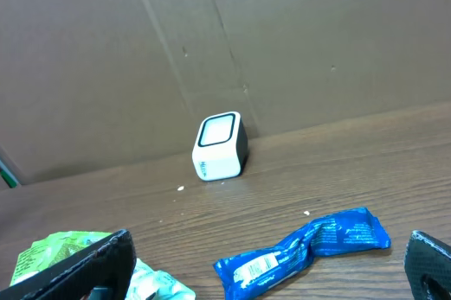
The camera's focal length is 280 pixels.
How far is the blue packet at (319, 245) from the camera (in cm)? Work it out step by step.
Physical size ≈ 17.9 cm
Opposite edges: (222, 281), (379, 223)
Size in the image = √((379 − 222)² + (281 − 223)²) = 167 px
Depth = focal length × physical size ÷ size in the image = 280 × 17.9 ÷ 167 = 30.0 cm
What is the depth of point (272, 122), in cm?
65.2
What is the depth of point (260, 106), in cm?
63.8
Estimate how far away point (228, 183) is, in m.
0.52
